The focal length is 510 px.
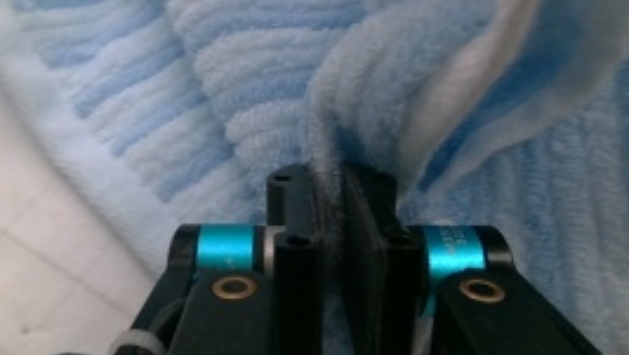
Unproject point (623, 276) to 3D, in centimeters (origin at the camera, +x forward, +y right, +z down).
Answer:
(9.5, 5.5, 1.8)

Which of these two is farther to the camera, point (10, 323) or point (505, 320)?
point (10, 323)

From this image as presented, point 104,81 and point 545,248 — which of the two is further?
point 104,81

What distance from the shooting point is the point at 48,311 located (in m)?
0.106

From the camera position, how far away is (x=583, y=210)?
3.81 inches

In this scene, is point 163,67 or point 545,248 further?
point 163,67

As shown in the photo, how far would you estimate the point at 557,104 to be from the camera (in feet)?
0.298

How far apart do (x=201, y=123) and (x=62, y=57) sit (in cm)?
4.2

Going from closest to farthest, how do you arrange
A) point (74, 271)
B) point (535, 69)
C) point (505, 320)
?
point (505, 320) → point (535, 69) → point (74, 271)

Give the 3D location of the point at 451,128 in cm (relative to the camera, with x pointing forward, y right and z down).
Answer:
(9.1, 2.3, -0.9)

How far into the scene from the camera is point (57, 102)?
0.387 feet

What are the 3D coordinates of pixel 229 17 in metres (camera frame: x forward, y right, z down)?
(0.118, -0.020, -0.037)

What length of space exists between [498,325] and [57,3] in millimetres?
130

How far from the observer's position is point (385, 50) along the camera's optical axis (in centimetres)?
9.2

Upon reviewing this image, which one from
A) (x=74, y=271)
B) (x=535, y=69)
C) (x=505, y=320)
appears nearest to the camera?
(x=505, y=320)

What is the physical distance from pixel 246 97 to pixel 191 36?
2.1cm

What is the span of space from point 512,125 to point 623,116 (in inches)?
0.75

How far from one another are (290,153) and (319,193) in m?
0.013

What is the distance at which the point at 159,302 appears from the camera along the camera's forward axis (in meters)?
0.073

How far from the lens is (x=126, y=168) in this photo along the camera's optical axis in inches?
4.25

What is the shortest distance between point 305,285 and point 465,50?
46mm

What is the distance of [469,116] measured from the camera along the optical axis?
0.313 feet

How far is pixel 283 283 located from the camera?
7.8cm
